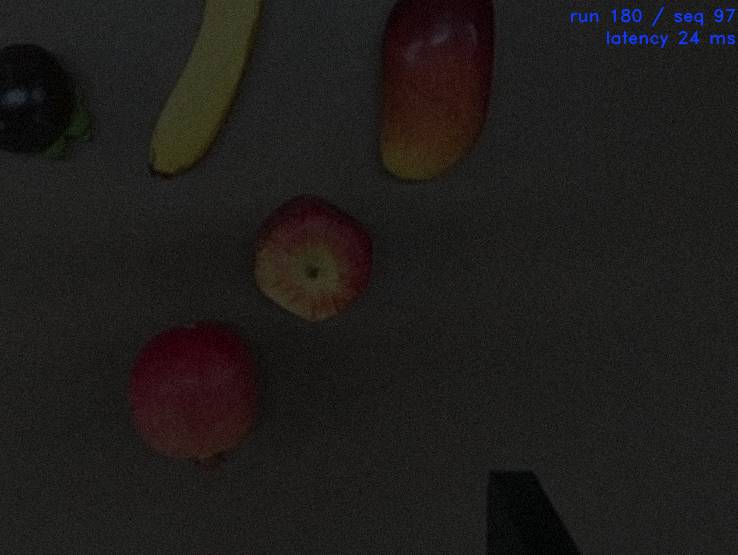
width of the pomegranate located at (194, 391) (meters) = 0.076
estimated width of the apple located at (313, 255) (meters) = 0.066
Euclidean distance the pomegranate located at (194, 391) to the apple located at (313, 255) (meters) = 0.104
